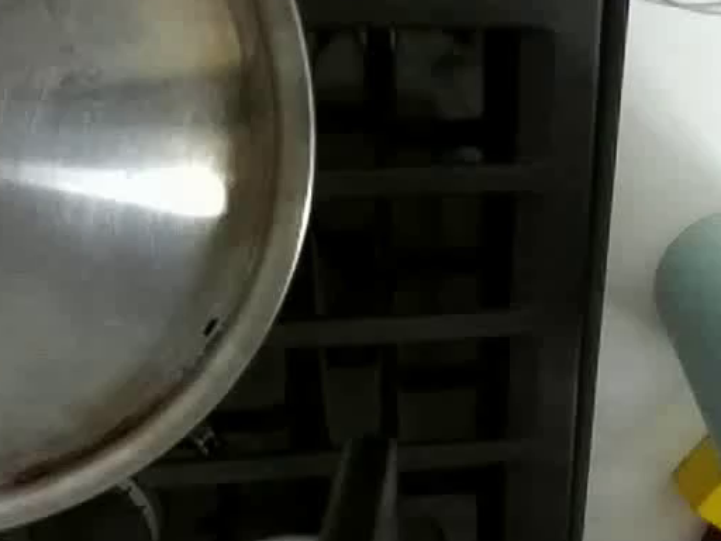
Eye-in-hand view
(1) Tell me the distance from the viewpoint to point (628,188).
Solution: ~36.6 cm.
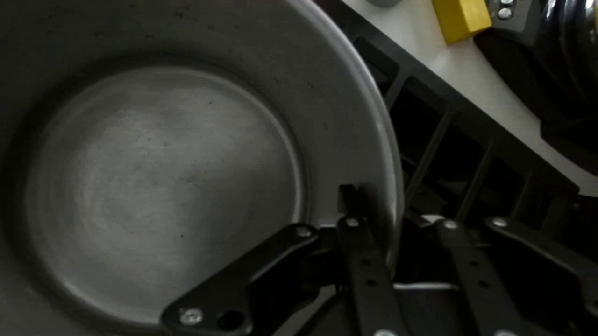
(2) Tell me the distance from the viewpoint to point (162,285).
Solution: ~19.7 cm.
